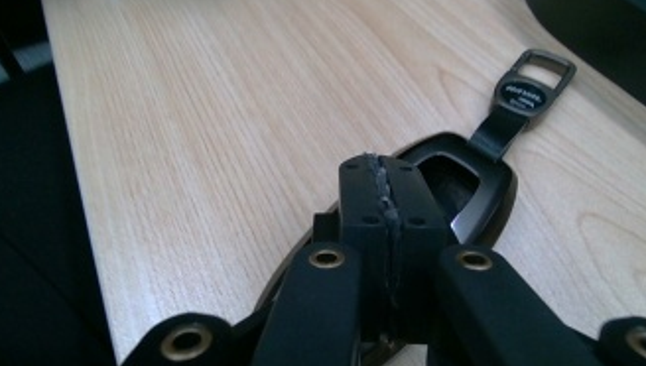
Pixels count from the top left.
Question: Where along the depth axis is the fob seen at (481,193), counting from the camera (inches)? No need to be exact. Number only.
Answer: 4

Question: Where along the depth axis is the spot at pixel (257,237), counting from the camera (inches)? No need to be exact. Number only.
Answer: 5

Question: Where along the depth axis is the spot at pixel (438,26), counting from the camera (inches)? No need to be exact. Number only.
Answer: 7

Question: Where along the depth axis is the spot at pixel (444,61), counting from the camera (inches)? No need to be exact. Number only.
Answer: 7

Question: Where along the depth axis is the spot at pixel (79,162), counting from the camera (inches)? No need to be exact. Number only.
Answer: 6

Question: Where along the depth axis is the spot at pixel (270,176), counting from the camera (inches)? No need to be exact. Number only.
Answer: 6

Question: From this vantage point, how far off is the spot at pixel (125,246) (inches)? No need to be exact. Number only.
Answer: 5

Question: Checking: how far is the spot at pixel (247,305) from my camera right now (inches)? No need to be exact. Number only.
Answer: 5

